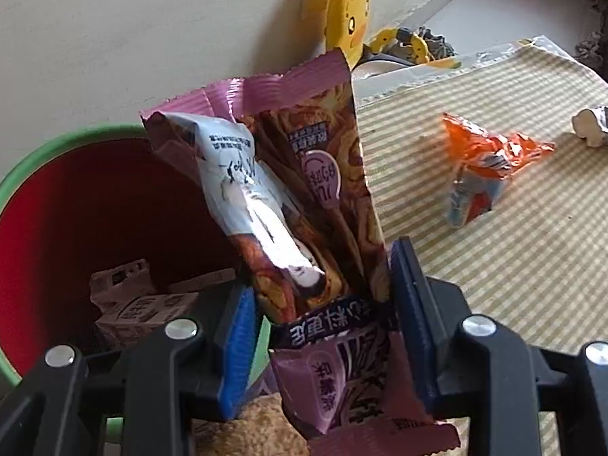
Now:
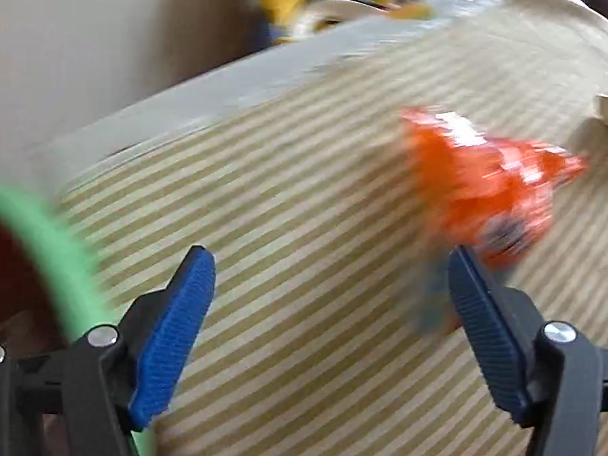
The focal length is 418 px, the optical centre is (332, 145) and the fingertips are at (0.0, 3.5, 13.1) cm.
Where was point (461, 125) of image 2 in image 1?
[476, 124]
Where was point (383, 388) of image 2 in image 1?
[431, 257]
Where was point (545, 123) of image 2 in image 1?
[533, 132]
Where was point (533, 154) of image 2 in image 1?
[518, 139]
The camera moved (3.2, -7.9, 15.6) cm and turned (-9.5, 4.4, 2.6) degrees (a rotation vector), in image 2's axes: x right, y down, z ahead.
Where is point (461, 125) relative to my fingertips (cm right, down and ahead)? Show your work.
Same point in image 1: (476, 124)
Lens distortion: small
With the camera's turn undone = (476, 124) rotated by (9.5, -4.4, -2.6) degrees = (441, 49)
Disparity in y = 49 - 125 = -76 px
Pixels from centre = 49 - 145 = -96 px
Depth = (focal length * move down - pixels from centre * move ahead) / disparity = (418 * (-7.9) - (-96) * 15.6) / (-76) = (-3302.2 - (-1497.6)) / (-76) = -1804.6 / (-76) = 23.7 cm
Right of the camera: about 7.6 cm
Down from the camera: about -1.2 cm
Offset = (right, down, depth) - fingertips = (7.6, -1.2, 23.7) - (0.0, 3.5, 13.1) = (7.6, -4.7, 10.6) cm
Would the fingertips close on that exact spot? no
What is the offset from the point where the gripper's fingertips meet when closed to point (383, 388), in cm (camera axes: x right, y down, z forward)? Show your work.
Same point in image 1: (431, 257)
Lens distortion: too large to triangulate
Depth by eye: about 16.4 cm
Right of the camera: about 2.3 cm
Down from the camera: about 10.9 cm
Offset = (right, down, depth) - fingertips = (2.3, 10.9, 16.4) - (0.0, 3.5, 13.1) = (2.3, 7.4, 3.3) cm
Would the fingertips close on that exact spot? no
